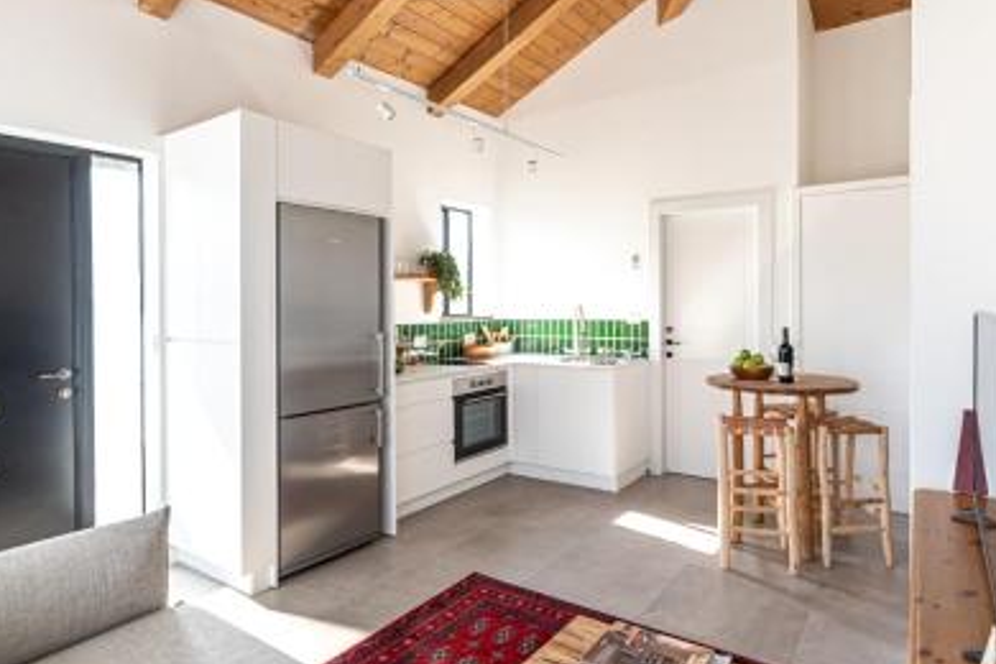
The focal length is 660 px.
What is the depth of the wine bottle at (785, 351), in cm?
357.2
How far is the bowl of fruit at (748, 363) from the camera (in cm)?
367.8
